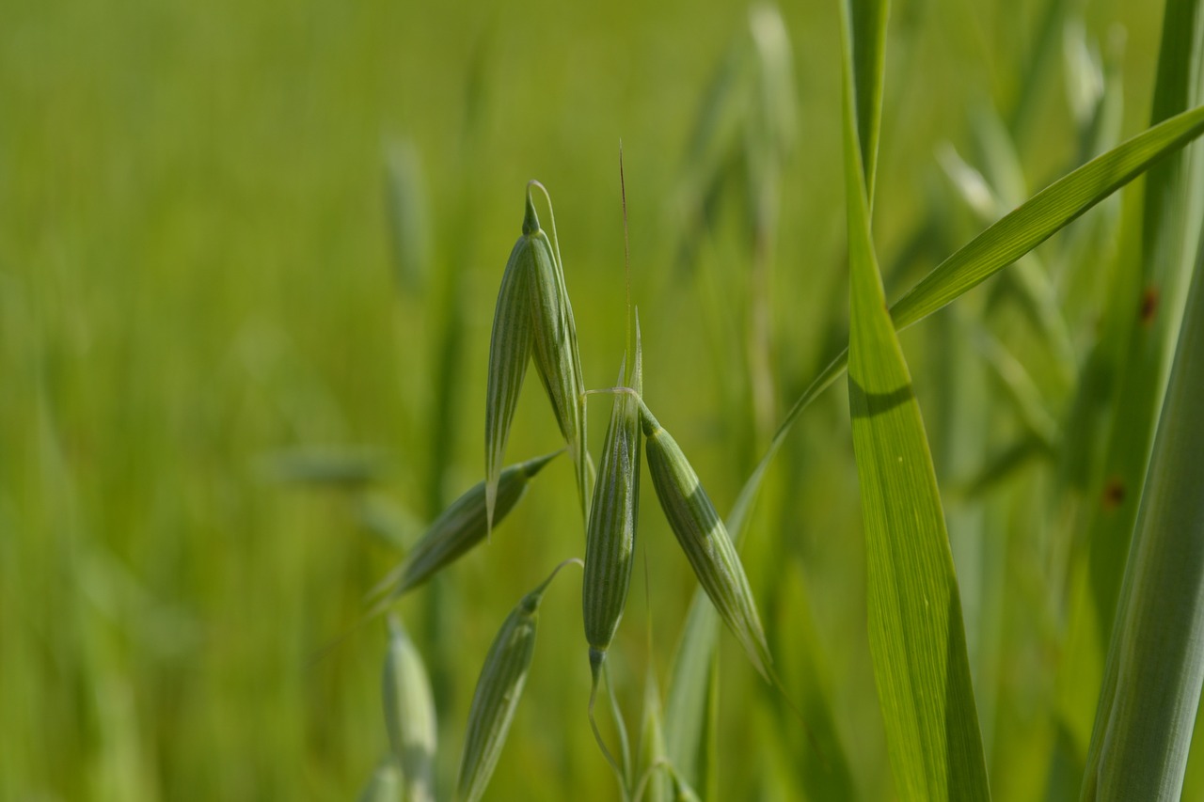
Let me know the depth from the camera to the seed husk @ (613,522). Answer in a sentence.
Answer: The camera's distance to the seed husk @ (613,522) comes out to 10.2 cm.
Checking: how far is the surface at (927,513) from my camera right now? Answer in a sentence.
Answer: As far as I can tell, the surface at (927,513) is 10.1 cm from the camera.
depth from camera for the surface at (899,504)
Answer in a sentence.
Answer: Along the camera's viewing axis, the surface at (899,504) is 10.2 cm out.
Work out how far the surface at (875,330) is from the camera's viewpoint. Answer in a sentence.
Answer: The distance between the lens and the surface at (875,330) is 9.6 cm.
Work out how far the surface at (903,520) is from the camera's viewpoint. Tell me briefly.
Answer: The surface at (903,520) sits 10.2 cm from the camera.
